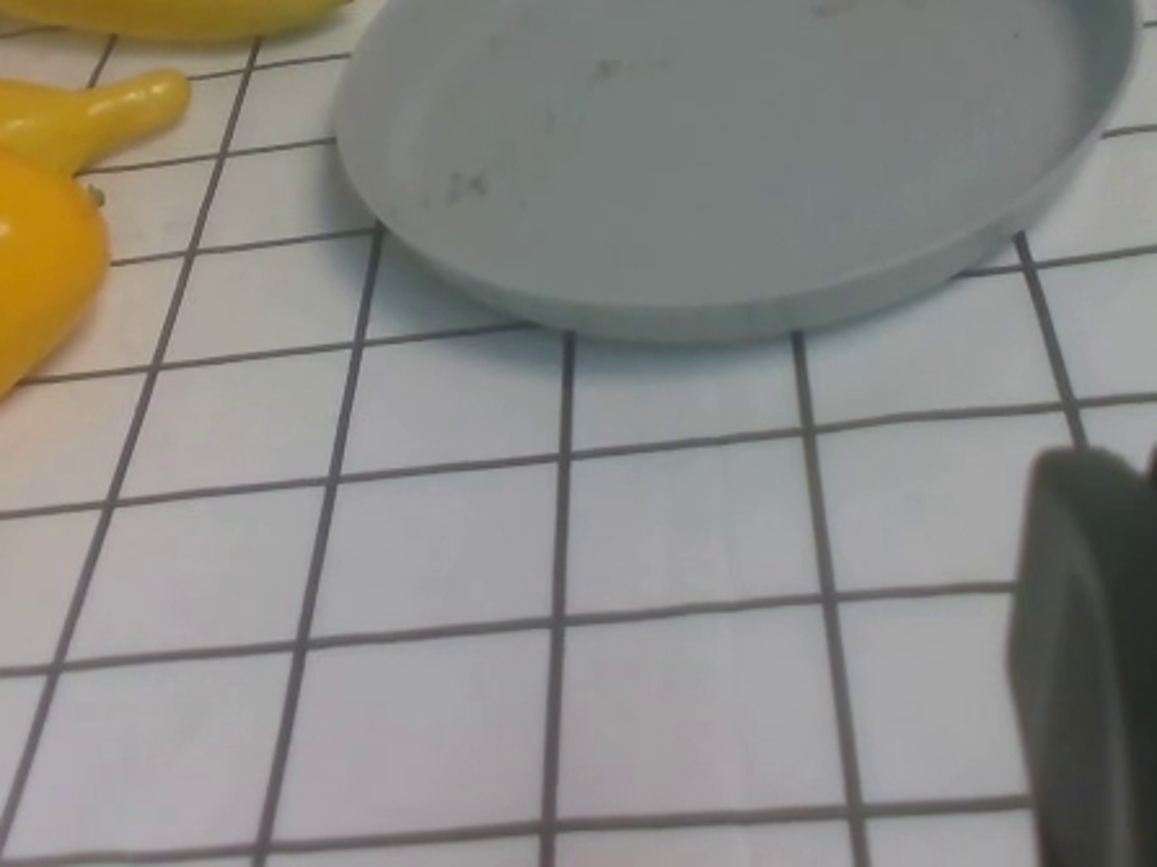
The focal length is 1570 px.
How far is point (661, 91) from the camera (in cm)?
39.5
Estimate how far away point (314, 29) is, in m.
0.46
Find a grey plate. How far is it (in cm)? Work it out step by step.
Position in the image: (733, 91)
Edges: (345, 162), (1135, 22)
Size in pixels = sqrt((1135 - 345)**2 + (162 - 22)**2) = 802 px
True size ~ 18.4 cm
Depth = focal length * true size / size in pixels = 1570 * 18.4 / 802 = 36.0 cm
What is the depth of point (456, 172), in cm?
38.7
